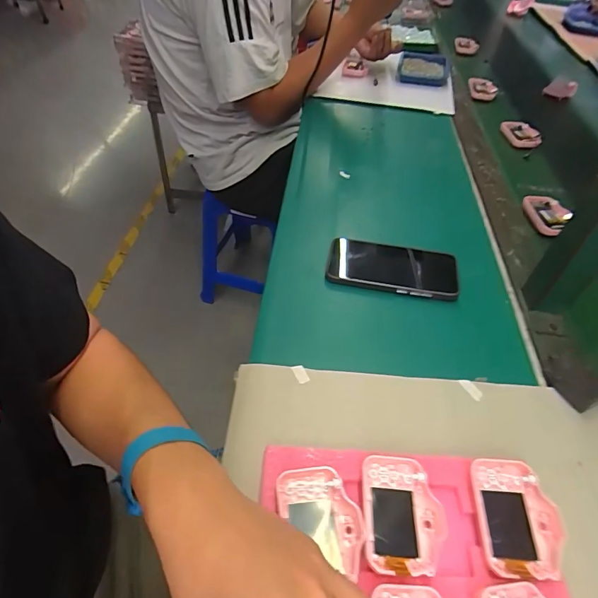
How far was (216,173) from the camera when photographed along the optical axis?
1.01 m

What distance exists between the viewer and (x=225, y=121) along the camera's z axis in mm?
931

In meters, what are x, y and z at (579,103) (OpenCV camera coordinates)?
(0.672, -0.469, 0.998)

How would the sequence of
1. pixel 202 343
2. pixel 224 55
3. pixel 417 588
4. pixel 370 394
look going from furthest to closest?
pixel 202 343 > pixel 224 55 > pixel 370 394 > pixel 417 588

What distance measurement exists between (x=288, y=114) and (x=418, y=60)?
1.149ft

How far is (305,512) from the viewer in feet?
1.08

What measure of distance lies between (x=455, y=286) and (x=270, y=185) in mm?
616

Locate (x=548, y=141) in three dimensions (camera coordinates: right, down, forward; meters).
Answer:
(0.634, -0.399, 1.055)

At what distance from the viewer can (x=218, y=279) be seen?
4.413 ft

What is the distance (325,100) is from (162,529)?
33.50 inches

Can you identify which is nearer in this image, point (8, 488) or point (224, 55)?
point (8, 488)

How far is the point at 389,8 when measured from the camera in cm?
80.6

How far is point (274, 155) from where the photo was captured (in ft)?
3.20

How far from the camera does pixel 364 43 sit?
3.110 ft

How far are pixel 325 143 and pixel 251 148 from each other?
27.5cm

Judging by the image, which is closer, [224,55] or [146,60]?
[224,55]

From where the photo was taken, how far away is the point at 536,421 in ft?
1.32

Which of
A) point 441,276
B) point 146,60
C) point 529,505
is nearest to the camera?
point 529,505

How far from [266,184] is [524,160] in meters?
0.55

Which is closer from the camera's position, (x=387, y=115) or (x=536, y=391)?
(x=536, y=391)

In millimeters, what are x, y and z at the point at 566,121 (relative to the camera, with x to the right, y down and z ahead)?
(657, -436, 1020)

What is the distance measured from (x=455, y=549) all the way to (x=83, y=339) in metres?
0.36

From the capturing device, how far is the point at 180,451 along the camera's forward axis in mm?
300
